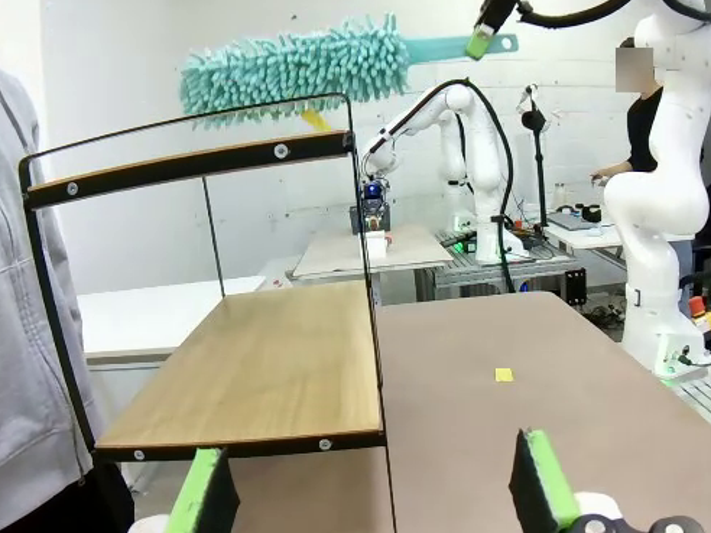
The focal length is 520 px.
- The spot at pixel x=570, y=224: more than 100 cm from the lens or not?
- yep
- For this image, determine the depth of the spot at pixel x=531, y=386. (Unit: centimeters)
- approx. 67.9 cm
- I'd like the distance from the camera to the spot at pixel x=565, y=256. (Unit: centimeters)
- approx. 206.0 cm
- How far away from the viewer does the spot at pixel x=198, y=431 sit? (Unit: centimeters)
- approx. 32.8 cm
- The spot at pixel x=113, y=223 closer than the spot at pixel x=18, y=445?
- nope
